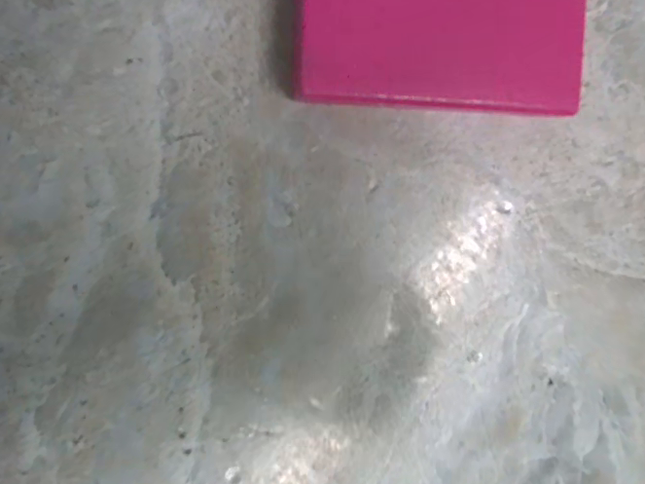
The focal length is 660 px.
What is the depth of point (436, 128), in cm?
14.8
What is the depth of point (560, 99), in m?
0.141
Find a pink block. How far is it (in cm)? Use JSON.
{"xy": [423, 28], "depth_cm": 13.1}
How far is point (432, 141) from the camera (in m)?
0.148
